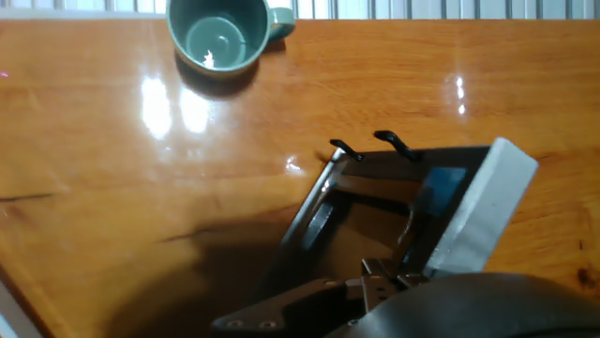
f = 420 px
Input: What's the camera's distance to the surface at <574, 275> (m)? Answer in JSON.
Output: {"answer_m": 0.558}
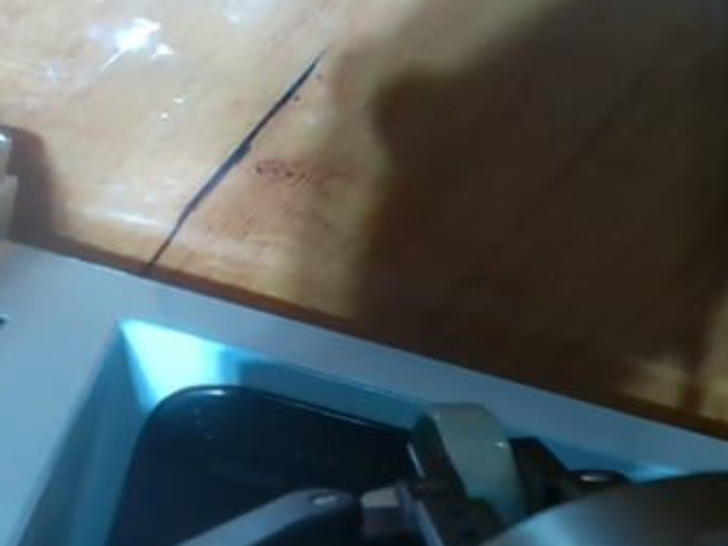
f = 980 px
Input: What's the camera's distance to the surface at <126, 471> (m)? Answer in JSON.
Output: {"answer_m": 0.250}
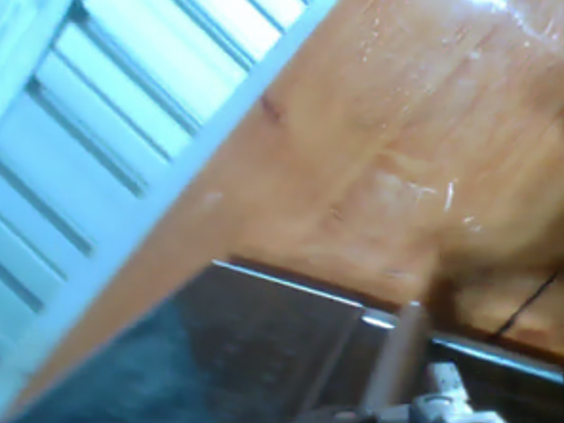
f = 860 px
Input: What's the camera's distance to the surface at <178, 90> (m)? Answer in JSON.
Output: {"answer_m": 0.440}
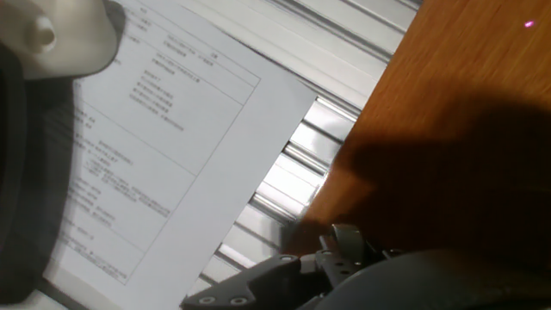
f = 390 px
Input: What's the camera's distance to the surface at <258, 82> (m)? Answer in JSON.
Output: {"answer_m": 0.283}
